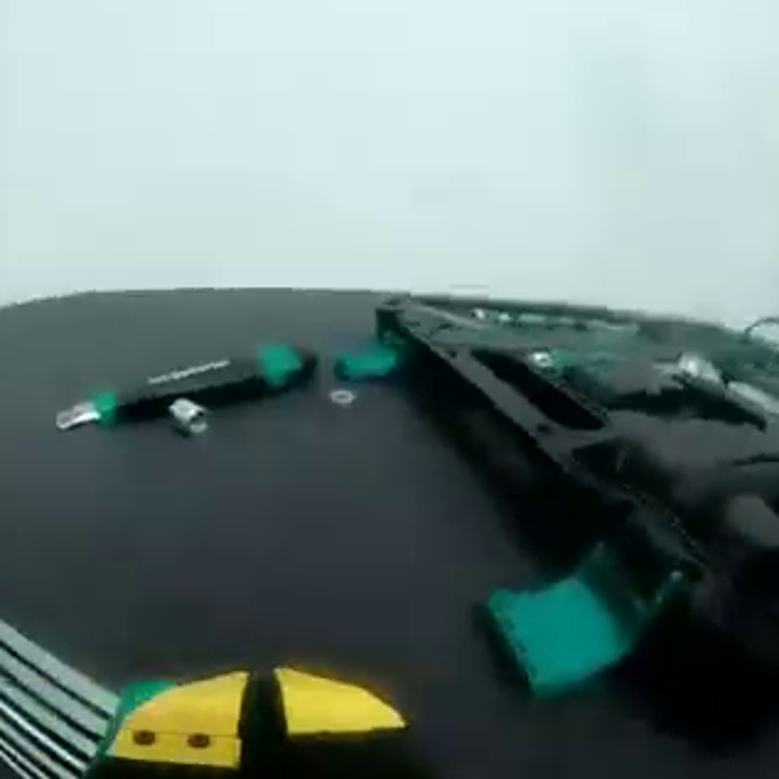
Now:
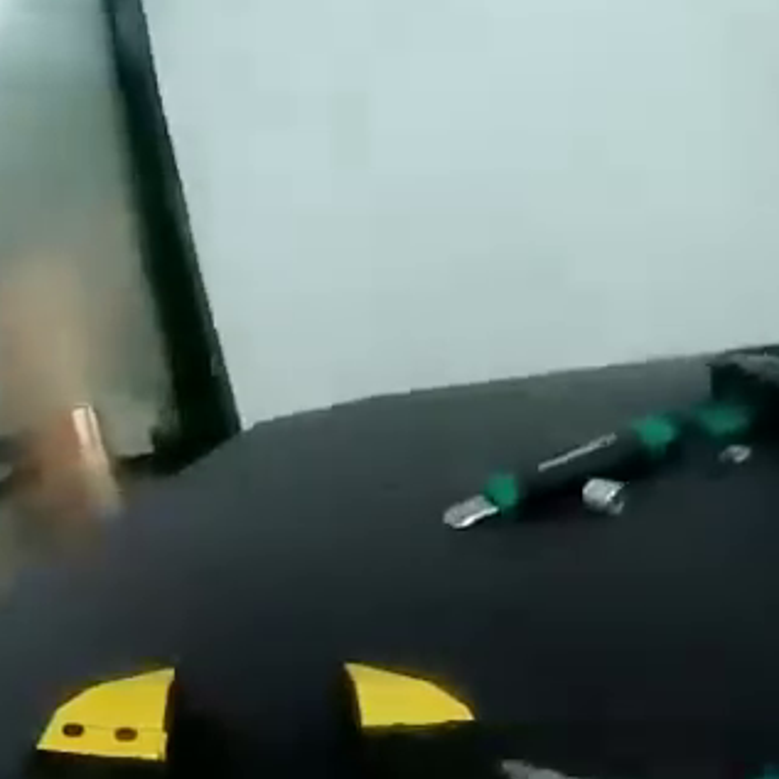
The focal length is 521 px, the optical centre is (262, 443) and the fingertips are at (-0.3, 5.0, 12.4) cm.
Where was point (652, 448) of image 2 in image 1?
[270, 379]
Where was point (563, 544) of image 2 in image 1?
[135, 453]
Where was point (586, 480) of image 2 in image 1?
[177, 397]
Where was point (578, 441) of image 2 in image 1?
[195, 360]
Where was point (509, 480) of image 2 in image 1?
[114, 389]
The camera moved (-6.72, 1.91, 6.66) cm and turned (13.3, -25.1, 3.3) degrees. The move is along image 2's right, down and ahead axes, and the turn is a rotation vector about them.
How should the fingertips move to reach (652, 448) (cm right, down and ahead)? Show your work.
In image 1: (270, 379)
Lens distortion: too large to triangulate
Depth ≈ 21.0 cm
Right of the camera ≈ 19.8 cm
Down from the camera ≈ 0.3 cm
From the fingertips = (right, down, depth) - fingertips = (19.8, 0.3, 21.0) - (-0.3, 5.0, 12.4) = (20.1, -4.7, 8.6) cm
Between the fingers? no
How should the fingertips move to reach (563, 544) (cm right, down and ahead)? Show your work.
In image 1: (135, 453)
Lens distortion: too large to triangulate
Depth ≈ 18.2 cm
Right of the camera ≈ 12.2 cm
Down from the camera ≈ 4.1 cm
From the fingertips = (right, down, depth) - fingertips = (12.2, 4.1, 18.2) - (-0.3, 5.0, 12.4) = (12.5, -0.9, 5.8) cm
Between the fingers? no
